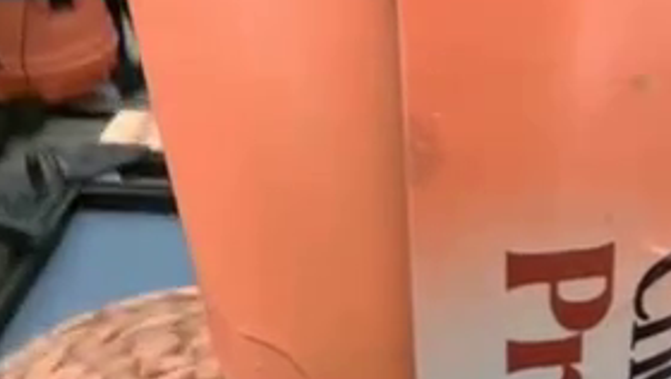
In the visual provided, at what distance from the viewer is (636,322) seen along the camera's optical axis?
0.200 feet

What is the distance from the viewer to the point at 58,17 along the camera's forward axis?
2.44 metres

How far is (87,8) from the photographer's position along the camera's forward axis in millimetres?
2501

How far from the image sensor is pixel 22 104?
2506 millimetres

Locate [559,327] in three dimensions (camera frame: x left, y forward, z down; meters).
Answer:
(-0.018, 0.059, 0.011)

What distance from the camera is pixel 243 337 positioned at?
0.07 m

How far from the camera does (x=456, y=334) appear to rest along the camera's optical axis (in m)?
0.06

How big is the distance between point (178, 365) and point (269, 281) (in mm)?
460

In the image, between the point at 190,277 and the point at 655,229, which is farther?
the point at 190,277

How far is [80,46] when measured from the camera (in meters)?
2.47

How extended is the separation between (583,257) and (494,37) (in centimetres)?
1.8

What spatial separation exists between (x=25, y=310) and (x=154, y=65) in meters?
0.55

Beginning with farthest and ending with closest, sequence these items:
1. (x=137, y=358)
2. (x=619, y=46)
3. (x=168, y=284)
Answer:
(x=168, y=284) → (x=137, y=358) → (x=619, y=46)

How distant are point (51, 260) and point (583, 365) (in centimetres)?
60.0

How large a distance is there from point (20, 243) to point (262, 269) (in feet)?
1.91

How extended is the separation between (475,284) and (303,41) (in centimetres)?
2.2

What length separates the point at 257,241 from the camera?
2.41 inches

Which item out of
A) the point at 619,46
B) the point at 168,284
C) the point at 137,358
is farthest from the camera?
the point at 168,284

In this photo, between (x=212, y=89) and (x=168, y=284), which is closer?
(x=212, y=89)

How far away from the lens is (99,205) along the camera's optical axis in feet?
2.19

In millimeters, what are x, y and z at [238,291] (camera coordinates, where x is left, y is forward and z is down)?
(8, 64, 9)

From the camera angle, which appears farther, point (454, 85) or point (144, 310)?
point (144, 310)

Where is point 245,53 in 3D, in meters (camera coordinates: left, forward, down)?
(0.006, 0.056, -0.009)
